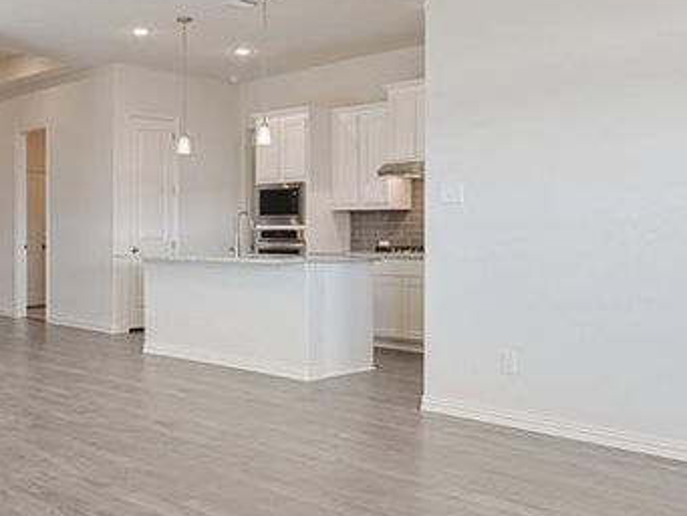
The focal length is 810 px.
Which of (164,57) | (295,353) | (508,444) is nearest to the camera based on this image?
(508,444)

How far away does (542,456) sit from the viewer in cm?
411

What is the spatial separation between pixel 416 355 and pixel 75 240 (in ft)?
13.8

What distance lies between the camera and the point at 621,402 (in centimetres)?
433

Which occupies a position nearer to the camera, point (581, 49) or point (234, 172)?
point (581, 49)

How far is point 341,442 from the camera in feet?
14.0

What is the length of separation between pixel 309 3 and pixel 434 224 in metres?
2.62

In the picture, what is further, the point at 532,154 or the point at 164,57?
the point at 164,57

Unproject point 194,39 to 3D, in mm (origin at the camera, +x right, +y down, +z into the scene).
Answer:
(-1465, -2127, 7739)

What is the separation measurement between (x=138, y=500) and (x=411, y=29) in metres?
5.53

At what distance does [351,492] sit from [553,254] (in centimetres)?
184

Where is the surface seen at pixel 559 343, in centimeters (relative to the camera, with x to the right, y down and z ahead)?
(114, 46, 453)

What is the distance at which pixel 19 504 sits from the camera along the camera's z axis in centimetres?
314

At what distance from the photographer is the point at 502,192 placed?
473cm

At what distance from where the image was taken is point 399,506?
330 cm

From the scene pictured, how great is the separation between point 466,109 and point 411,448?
1.97 meters

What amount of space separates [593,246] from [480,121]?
3.16 ft

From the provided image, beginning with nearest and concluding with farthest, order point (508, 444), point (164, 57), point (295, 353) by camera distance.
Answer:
point (508, 444) → point (295, 353) → point (164, 57)

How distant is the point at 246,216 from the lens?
965 cm

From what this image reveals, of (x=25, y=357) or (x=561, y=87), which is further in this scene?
(x=25, y=357)

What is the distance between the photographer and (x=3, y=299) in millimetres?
9931

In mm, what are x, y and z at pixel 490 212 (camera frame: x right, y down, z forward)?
(824, -265, 4782)

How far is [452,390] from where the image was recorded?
494cm
